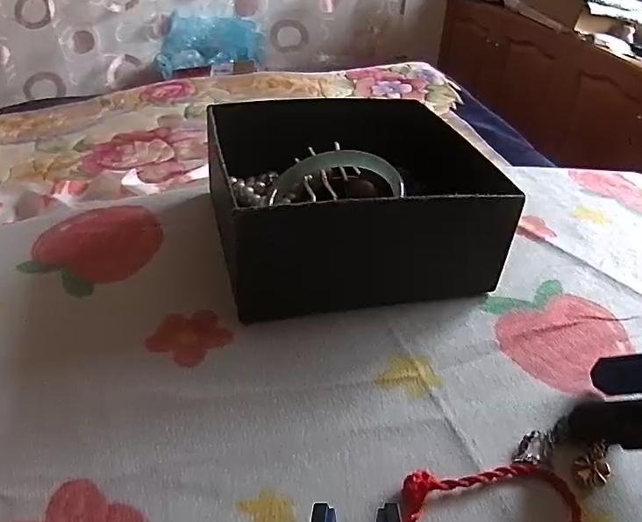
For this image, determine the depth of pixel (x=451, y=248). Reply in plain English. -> Looks like 236 mm.
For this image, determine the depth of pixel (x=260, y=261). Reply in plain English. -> Looks like 212 mm.
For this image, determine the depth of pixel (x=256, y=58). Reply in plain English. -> Looks like 1935 mm.
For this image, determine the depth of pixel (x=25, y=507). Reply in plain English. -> Looks like 151 mm.
